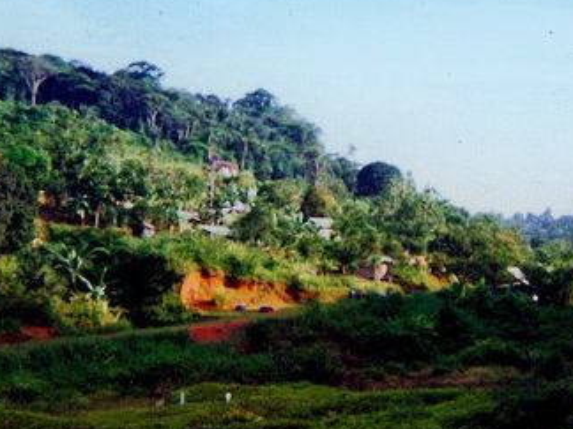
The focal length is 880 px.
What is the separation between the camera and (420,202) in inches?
2660

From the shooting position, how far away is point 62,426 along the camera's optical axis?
20.0 m

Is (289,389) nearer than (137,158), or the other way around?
(289,389)

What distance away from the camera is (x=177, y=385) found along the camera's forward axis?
26509mm

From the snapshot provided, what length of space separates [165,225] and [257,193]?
15908 millimetres

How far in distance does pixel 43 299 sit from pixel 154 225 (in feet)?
59.9

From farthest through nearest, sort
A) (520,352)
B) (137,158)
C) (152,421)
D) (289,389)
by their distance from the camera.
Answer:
(137,158), (520,352), (289,389), (152,421)

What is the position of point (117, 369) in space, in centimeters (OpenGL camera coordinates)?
(-521, -481, -2710)

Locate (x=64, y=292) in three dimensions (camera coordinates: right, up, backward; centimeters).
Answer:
(-890, -313, -3522)

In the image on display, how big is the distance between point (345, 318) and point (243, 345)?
444 cm

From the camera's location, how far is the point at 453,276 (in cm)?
6010

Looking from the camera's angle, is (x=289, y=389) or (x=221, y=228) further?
(x=221, y=228)

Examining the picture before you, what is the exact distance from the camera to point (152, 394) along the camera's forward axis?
2553 centimetres

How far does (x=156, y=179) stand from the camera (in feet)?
179

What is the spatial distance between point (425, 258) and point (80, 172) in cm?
2483

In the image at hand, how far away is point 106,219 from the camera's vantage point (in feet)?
173

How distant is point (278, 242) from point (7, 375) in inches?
1040

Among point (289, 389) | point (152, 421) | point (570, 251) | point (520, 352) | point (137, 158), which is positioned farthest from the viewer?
point (137, 158)

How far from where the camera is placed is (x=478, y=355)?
97.1 feet

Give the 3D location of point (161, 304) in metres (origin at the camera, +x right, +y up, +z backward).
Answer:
(-5.15, -3.73, -36.29)

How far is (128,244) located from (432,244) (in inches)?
1157

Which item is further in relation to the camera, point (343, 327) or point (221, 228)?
point (221, 228)

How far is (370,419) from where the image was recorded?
1870cm
